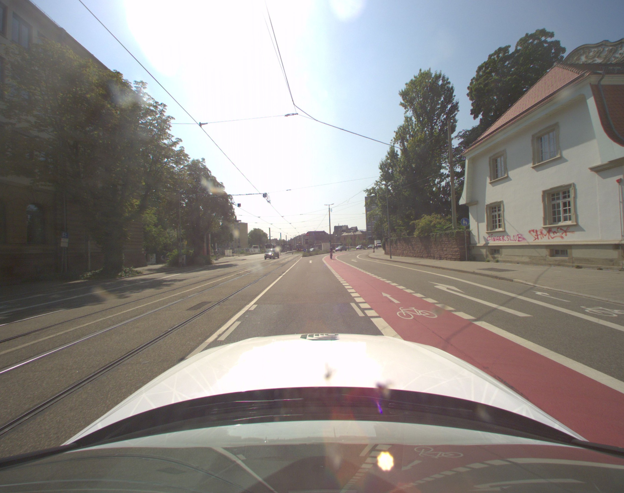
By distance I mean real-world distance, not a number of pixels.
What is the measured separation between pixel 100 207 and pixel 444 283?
69.6 feet

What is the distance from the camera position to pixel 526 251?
13.1 metres

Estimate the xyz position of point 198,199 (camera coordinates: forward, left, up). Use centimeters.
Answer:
(2628, 1329, 511)

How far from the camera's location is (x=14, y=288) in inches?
488

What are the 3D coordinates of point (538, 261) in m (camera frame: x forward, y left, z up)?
(12.43, -11.81, -0.86)

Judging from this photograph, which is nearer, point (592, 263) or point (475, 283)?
point (475, 283)

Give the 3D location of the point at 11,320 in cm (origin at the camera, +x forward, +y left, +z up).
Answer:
(578, 755, -184)

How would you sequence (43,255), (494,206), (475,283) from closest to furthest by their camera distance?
(475,283), (494,206), (43,255)

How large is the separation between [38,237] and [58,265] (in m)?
2.47

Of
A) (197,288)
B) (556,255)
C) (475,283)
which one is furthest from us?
(556,255)

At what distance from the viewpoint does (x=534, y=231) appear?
12.7 meters

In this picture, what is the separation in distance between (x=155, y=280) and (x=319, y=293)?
11.0 metres

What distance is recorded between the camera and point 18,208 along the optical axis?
15.8 meters

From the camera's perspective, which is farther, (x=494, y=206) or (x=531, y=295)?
(x=494, y=206)

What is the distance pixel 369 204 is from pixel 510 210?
120 ft

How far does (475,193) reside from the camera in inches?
674

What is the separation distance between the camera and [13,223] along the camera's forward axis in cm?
1560

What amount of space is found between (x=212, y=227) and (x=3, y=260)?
61.3ft

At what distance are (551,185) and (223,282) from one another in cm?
1693

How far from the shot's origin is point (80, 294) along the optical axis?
31.4 ft

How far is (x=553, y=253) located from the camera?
1175cm

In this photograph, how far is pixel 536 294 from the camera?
6754 mm

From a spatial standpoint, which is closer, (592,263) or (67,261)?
(592,263)
